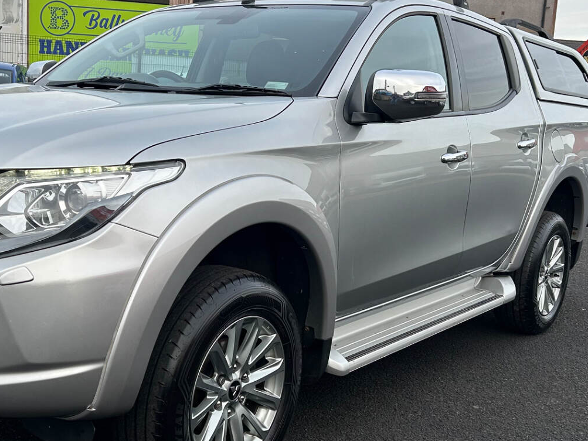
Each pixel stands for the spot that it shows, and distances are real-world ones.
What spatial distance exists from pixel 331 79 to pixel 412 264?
36.9 inches

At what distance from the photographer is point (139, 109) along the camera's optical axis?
281 cm

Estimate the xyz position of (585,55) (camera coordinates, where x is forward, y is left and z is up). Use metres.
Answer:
(32.89, -10.94, 6.22)

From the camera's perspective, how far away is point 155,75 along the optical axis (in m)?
3.62

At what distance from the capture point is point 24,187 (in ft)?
7.48

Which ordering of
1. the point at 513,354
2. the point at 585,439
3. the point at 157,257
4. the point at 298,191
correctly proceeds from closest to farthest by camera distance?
the point at 157,257 → the point at 298,191 → the point at 585,439 → the point at 513,354

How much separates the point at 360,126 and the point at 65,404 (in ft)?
5.26

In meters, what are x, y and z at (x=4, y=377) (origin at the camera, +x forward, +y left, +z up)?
(2.24, 0.79, -0.43)

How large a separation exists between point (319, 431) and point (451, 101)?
1.69 meters

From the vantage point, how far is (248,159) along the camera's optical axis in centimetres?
277

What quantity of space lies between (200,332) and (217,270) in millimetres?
251

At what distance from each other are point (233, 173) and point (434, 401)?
5.97 ft

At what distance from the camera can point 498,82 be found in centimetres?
464

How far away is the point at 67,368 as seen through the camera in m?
2.28

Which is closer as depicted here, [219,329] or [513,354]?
[219,329]

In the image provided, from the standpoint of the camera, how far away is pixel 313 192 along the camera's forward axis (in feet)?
9.95

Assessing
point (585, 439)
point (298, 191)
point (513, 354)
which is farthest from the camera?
point (513, 354)

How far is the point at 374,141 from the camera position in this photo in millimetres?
3360

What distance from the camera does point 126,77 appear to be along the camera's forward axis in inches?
142

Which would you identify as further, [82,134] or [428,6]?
[428,6]

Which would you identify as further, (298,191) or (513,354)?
(513,354)

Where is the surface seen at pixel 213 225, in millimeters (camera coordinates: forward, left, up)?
(2566, 248, -16)

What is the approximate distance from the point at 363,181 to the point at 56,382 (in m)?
1.50
